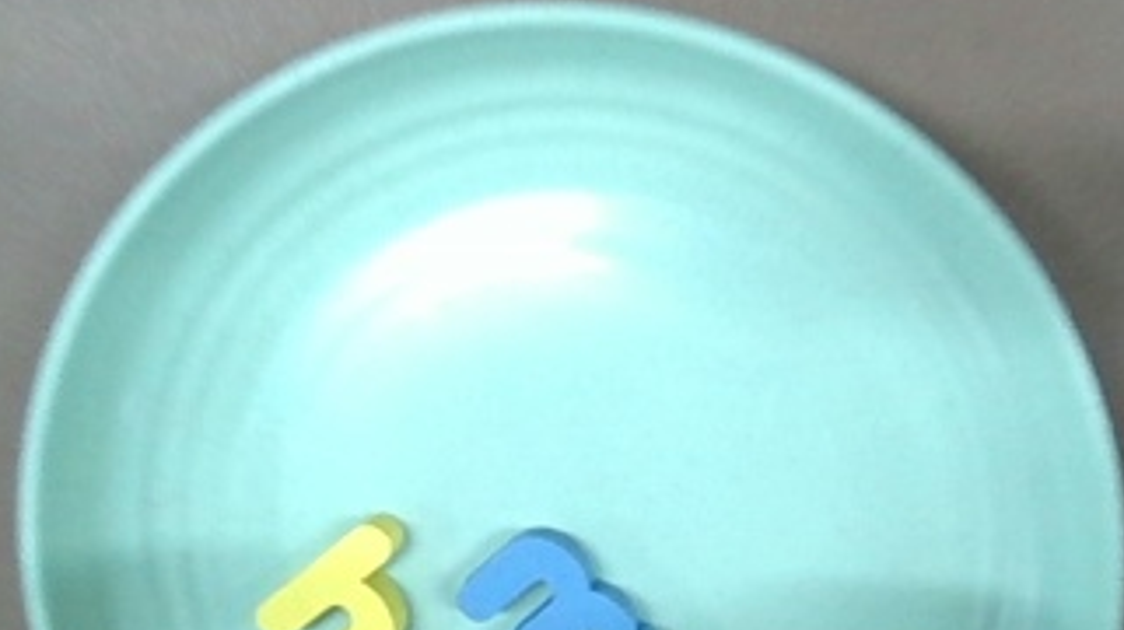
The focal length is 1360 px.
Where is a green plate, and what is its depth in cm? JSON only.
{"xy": [593, 274], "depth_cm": 25.3}
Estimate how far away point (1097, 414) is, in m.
0.227
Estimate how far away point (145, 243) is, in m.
0.239
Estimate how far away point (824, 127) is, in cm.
22.8
